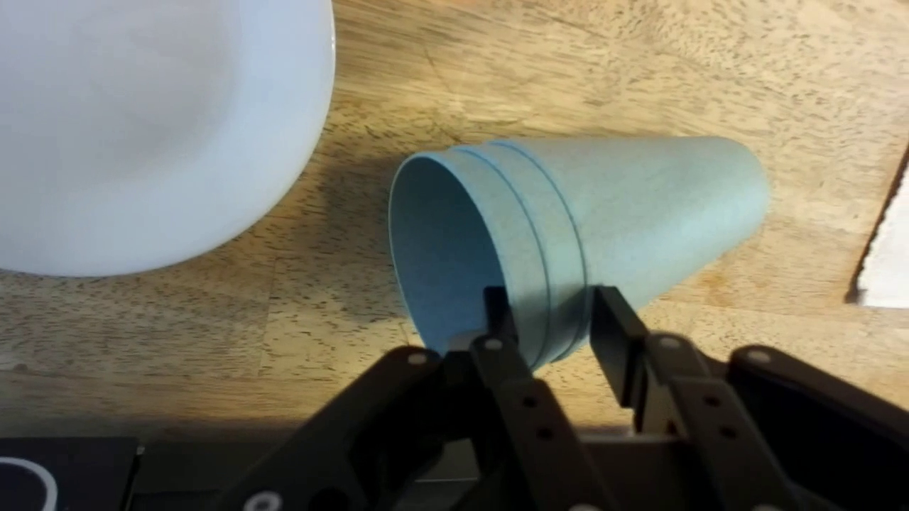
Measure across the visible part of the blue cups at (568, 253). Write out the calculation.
Physical span ≈ 14.2 cm
Edges: (391, 256), (724, 252)
Apparent span = √((724 - 391)² + (256 - 252)²) = 333 px
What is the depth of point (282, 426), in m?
0.258
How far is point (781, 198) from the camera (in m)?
0.312
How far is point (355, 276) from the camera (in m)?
0.241
